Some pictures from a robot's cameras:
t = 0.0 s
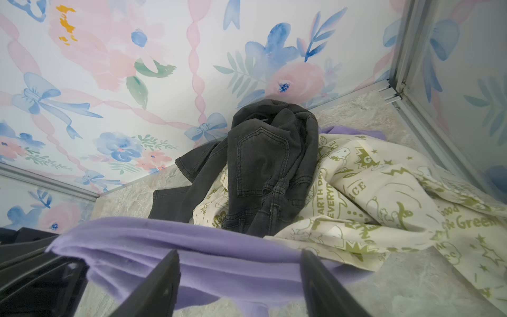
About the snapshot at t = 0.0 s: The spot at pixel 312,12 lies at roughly 329 mm from the camera.
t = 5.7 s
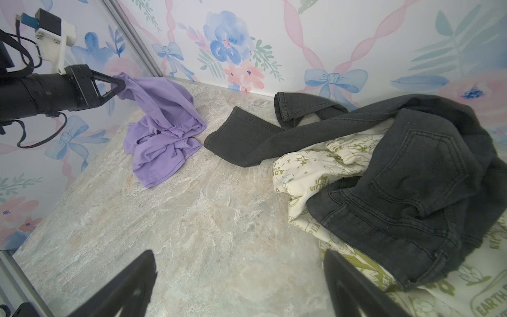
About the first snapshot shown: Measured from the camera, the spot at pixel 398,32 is 364 mm away.
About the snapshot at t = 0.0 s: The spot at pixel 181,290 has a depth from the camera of 148 mm.
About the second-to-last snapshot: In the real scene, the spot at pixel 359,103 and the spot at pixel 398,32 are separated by 139 mm, point to point.
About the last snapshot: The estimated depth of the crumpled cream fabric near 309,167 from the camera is 347 mm.
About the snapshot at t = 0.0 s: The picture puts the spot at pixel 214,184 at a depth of 469 mm.
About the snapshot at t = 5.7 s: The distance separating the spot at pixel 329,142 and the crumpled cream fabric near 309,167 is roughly 99 mm.
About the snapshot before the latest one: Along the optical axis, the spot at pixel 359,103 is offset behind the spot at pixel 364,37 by 59 mm.
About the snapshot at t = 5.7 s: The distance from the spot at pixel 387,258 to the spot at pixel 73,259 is 667 mm.
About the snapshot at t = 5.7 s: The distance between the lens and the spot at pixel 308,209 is 333 mm.
